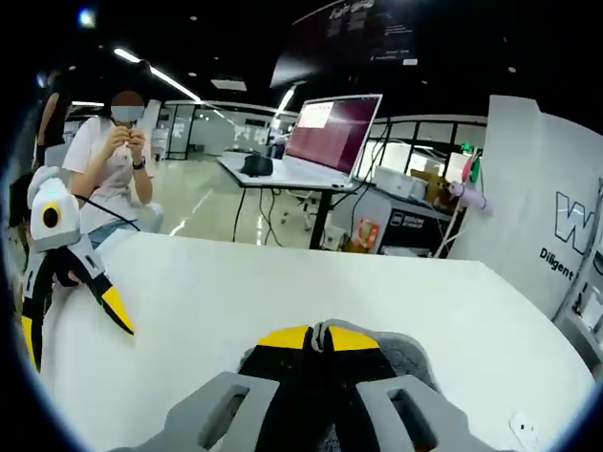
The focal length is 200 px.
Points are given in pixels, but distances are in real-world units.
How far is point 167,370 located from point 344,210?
2.59 m

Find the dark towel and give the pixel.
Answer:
(417, 364)

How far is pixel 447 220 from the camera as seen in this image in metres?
1.93

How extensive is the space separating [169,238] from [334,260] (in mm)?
324

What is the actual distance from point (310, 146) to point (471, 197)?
179.6 cm

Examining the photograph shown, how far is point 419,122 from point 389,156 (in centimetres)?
119.0

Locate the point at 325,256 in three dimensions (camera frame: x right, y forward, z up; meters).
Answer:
(0.047, 0.395, -0.061)

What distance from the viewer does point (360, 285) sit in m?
0.32

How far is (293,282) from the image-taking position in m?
0.30

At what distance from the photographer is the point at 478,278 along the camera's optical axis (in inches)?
17.22

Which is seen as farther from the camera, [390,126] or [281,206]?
[390,126]

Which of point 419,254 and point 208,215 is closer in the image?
point 419,254

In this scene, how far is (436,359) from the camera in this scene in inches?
6.82

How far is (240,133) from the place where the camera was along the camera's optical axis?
227.48 inches

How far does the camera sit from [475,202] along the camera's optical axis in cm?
142.7

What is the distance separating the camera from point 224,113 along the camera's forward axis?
546.6 cm

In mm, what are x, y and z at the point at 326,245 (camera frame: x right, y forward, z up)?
(255, 2058, -196)

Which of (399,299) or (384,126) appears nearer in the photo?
(399,299)
